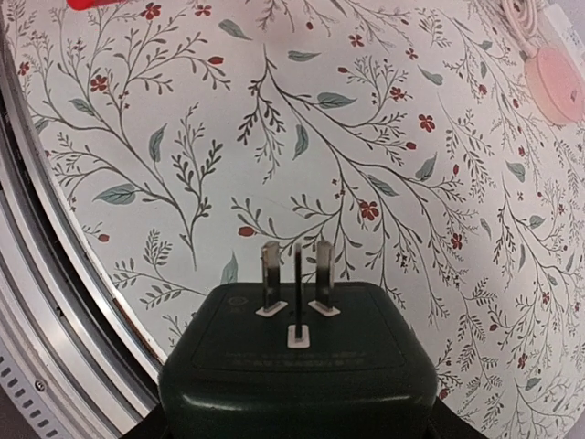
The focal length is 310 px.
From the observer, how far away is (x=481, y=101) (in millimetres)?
257

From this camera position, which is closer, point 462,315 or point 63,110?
point 63,110

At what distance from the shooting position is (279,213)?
0.712 ft

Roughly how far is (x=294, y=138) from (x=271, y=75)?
0.178ft

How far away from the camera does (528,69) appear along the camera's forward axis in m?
0.269

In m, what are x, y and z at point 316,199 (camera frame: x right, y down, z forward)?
(0.016, -0.013, 0.222)

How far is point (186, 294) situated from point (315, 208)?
109 mm

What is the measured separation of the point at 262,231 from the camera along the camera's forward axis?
0.214 metres

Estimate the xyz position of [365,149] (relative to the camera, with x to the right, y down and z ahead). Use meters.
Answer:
(0.055, -0.052, 0.231)

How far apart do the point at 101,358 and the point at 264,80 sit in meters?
0.244

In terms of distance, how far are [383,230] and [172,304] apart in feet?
0.536

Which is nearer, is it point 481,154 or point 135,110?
point 135,110

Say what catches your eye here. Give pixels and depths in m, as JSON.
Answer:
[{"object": "dark green plug", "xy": [297, 361], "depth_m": 0.056}]

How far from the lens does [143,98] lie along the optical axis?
20.3cm

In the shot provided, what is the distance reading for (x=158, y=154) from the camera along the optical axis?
0.204 meters

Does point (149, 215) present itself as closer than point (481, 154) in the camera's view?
Yes

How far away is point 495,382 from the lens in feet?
0.813

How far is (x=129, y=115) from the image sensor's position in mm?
201
